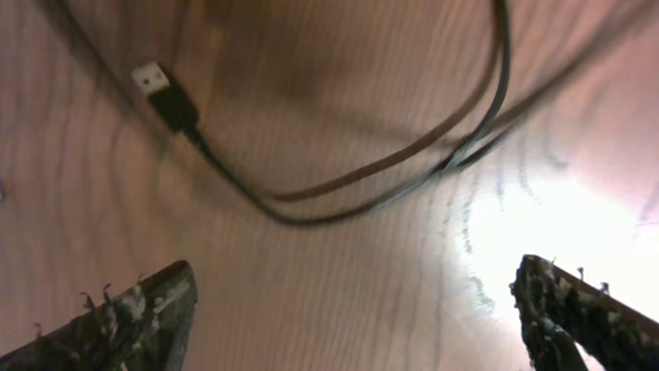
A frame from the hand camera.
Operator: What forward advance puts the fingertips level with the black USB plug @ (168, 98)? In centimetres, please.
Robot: 11.3 centimetres from the fingertips.
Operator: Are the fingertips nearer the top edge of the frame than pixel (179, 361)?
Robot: Yes.
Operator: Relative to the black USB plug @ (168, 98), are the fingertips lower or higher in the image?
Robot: The fingertips are lower in the image.
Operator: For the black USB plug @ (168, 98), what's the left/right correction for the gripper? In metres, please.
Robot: From here, 0.095 metres to the left.
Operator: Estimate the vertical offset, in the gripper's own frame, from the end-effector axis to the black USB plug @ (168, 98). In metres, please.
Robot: Move 0.027 metres up.
